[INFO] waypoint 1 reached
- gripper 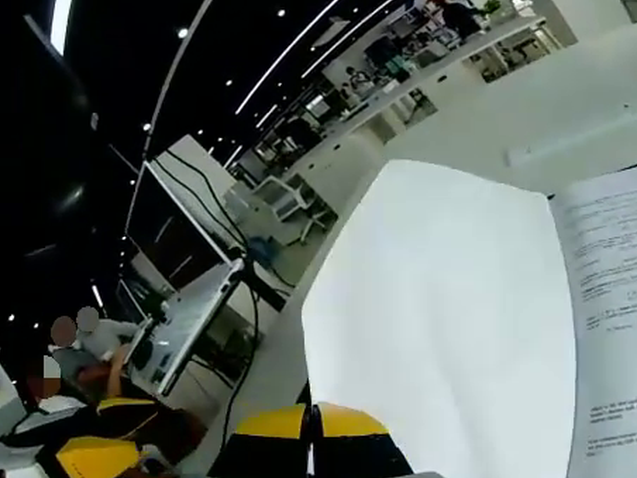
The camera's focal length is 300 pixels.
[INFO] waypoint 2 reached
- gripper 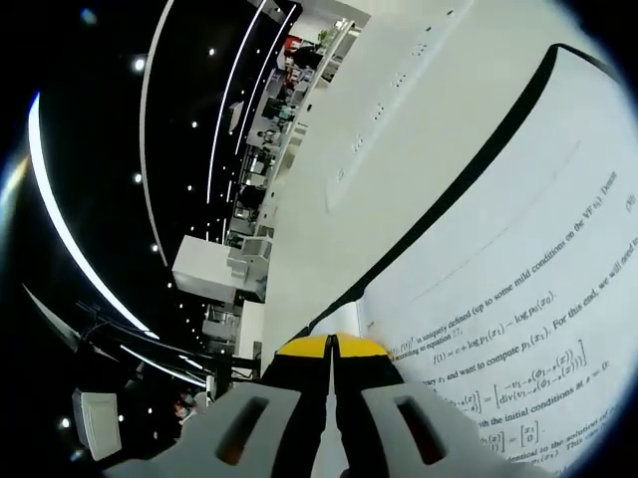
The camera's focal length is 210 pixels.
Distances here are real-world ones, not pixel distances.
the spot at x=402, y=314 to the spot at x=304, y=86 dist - 14 feet
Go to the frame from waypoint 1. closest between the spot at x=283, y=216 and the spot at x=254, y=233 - The spot at x=283, y=216
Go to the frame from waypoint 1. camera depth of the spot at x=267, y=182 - 11 feet
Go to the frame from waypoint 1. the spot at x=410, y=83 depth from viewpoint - 8 feet
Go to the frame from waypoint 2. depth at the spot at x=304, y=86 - 10 feet
